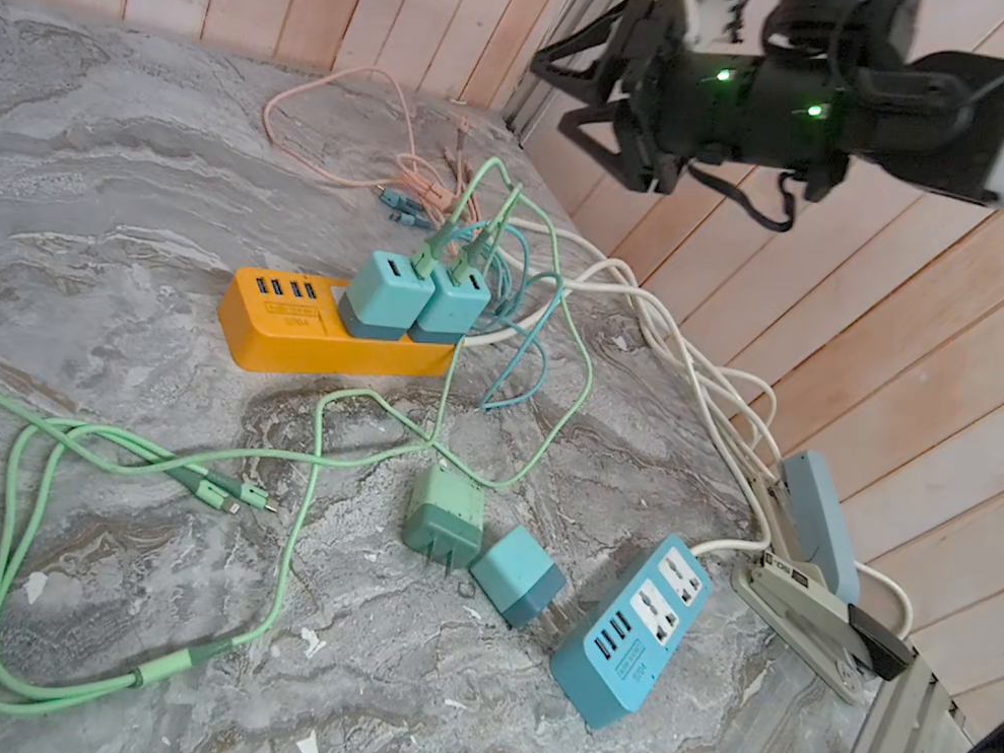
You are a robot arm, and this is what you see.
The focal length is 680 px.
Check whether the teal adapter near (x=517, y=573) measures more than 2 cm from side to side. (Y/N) Y
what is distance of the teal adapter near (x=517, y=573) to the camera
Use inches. 15.5
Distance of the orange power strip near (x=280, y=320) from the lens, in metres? 0.383
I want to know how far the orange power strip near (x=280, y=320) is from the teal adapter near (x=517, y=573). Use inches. 7.5
